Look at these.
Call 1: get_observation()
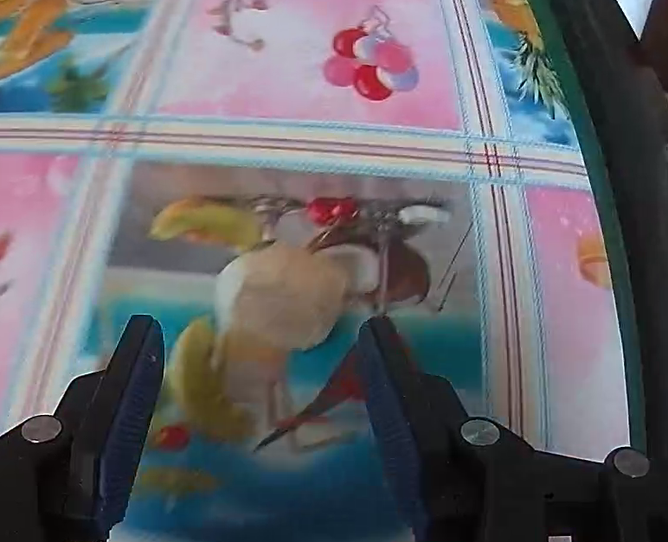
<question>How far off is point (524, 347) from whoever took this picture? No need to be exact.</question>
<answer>16 cm.</answer>
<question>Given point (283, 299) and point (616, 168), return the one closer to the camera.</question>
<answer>Point (283, 299).</answer>
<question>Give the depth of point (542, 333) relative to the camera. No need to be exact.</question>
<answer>16 cm.</answer>
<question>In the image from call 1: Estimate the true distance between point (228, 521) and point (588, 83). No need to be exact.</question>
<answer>22 cm.</answer>
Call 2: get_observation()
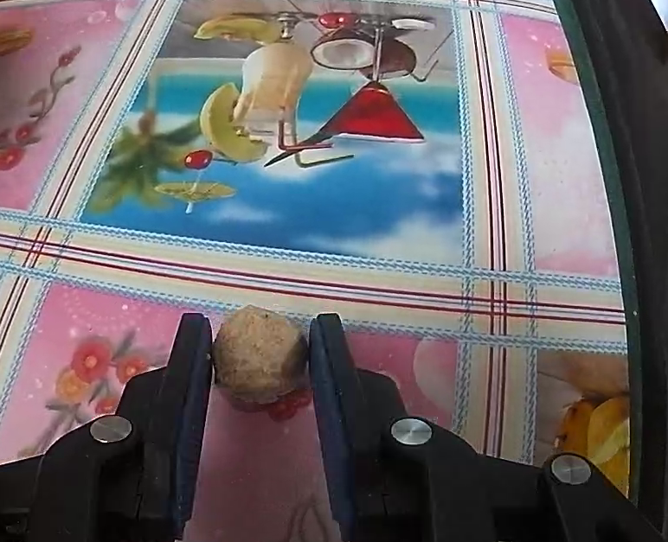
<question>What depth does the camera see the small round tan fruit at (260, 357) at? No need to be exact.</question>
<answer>12 cm.</answer>
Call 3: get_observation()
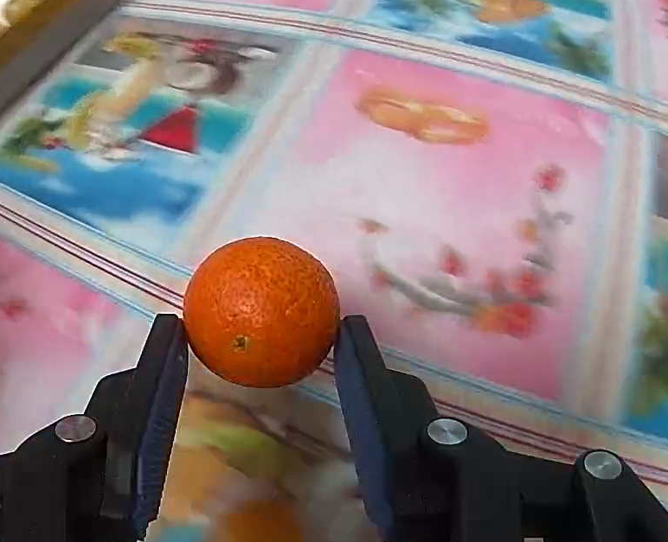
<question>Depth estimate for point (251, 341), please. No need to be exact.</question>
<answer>11 cm.</answer>
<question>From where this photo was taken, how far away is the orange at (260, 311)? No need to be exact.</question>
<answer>11 cm.</answer>
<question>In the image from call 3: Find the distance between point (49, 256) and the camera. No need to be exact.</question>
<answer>19 cm.</answer>
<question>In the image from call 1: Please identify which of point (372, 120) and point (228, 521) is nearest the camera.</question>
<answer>Point (228, 521).</answer>
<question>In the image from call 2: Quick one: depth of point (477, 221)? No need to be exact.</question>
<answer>16 cm.</answer>
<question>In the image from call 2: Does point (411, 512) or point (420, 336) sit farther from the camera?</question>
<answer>Point (420, 336).</answer>
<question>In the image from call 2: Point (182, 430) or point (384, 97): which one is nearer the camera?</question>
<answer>Point (182, 430).</answer>
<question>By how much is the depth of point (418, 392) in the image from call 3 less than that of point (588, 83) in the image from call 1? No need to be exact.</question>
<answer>12 cm.</answer>
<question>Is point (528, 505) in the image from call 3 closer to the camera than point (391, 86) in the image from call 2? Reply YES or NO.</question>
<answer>YES.</answer>
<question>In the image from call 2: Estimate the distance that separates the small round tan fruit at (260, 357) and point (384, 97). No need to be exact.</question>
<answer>11 cm.</answer>
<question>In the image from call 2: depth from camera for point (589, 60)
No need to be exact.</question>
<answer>20 cm.</answer>
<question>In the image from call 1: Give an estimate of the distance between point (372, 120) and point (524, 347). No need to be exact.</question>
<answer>10 cm.</answer>
